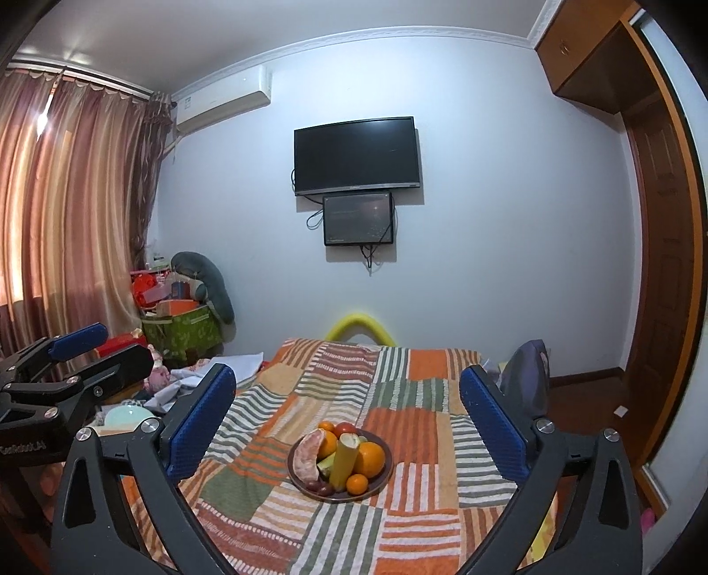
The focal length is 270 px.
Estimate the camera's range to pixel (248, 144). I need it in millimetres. Approximately 1609 millimetres.
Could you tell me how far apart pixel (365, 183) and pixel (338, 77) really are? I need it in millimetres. Close to 836 millimetres.
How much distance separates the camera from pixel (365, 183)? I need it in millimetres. I'd say 1426 millimetres.
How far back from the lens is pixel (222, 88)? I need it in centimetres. 143.3 centimetres or so.
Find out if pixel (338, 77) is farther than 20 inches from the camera yes
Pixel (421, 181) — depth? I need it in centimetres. That's 137.6 centimetres.
